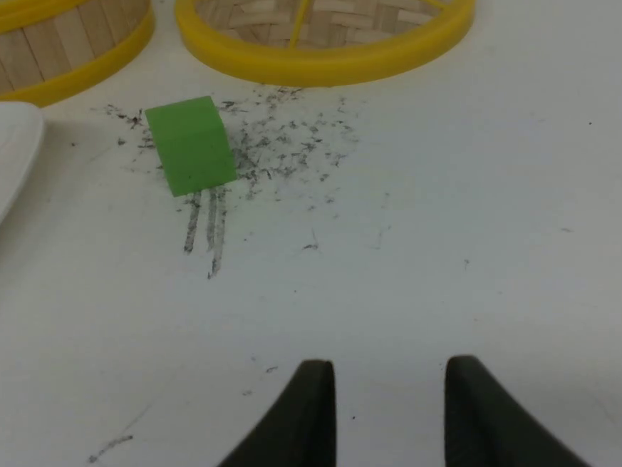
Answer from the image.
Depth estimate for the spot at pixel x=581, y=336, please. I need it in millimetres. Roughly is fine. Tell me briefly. Around 258 mm.
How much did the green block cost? The photo doesn't show what the green block cost, so I can't tell.
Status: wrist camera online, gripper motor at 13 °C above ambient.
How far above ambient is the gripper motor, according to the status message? 13 °C above ambient.
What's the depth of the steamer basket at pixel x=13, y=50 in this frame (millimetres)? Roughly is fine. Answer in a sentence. I'd estimate 400 mm.
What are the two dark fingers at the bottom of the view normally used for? They are normally used for gripping and picking up objects.
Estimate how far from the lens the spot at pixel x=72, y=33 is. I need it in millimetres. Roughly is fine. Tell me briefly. Looks like 418 mm.
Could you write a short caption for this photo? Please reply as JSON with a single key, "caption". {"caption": "A green block on a scuffed white table near woven items with yellow rims"}
